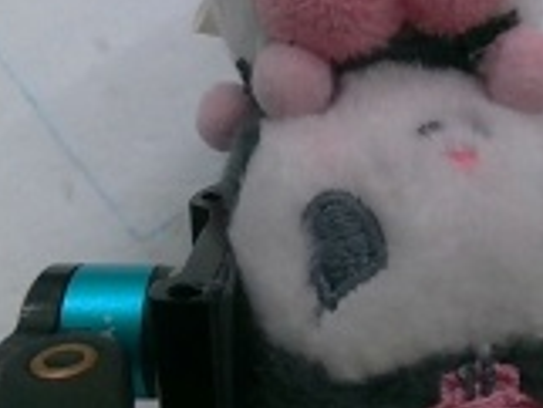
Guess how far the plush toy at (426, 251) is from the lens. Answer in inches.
2.4 in.
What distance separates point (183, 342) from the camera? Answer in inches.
2.7 in.
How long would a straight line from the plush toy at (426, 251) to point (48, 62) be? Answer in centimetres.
13.2 cm.
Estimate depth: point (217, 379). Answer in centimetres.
7.0 cm.
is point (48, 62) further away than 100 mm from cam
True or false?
True.
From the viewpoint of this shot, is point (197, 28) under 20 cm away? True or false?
True.
